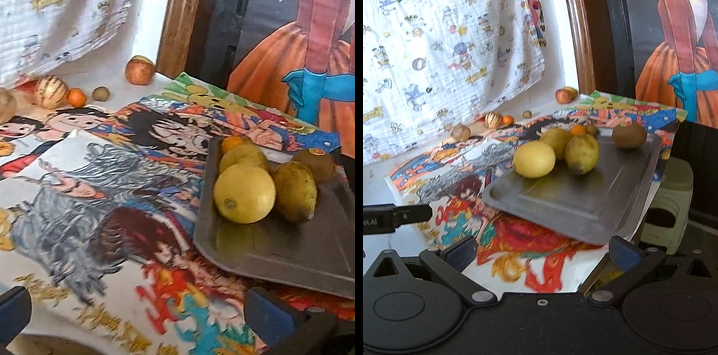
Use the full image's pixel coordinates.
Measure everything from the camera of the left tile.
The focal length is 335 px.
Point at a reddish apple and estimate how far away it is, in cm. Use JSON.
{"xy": [139, 70], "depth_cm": 67.8}
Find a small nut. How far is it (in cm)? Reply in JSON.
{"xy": [100, 93], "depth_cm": 53.3}
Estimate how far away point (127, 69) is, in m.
0.684
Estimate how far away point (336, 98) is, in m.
0.837
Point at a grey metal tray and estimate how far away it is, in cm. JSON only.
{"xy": [306, 256], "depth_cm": 26.5}
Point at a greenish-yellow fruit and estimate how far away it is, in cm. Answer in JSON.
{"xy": [294, 191], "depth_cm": 29.7}
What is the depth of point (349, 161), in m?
0.908
